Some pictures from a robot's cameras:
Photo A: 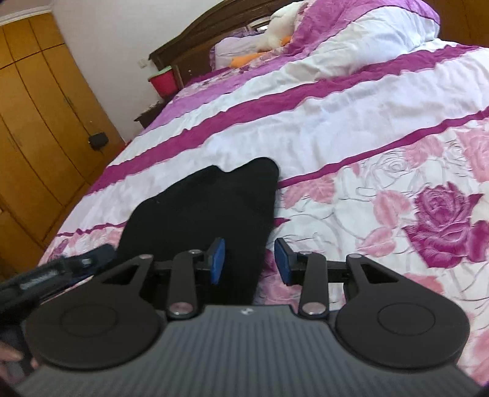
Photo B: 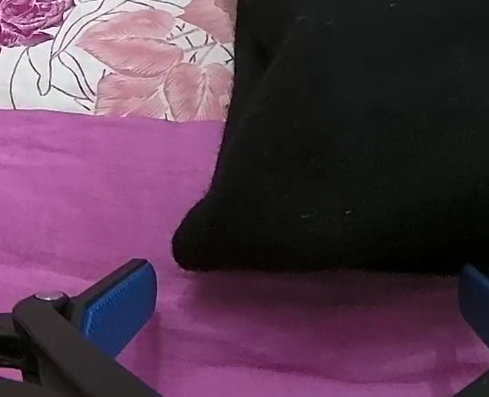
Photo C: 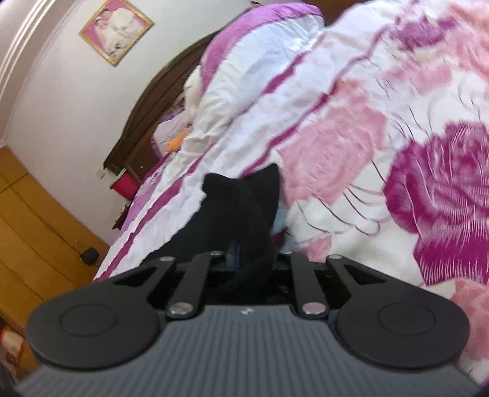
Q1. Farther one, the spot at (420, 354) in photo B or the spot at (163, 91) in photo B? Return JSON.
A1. {"estimate": "spot at (163, 91) in photo B"}

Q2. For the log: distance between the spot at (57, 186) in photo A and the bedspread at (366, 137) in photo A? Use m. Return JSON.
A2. {"estimate_m": 2.230}

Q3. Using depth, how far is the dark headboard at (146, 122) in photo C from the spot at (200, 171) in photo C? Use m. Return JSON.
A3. {"estimate_m": 1.846}

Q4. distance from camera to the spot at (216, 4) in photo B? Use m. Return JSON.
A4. {"estimate_m": 0.252}

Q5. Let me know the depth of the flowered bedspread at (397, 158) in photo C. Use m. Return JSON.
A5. {"estimate_m": 0.116}

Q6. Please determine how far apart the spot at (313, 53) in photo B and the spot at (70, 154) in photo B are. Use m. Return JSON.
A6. {"estimate_m": 0.104}

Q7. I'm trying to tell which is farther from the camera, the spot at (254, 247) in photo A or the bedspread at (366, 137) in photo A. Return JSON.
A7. {"estimate": "bedspread at (366, 137) in photo A"}

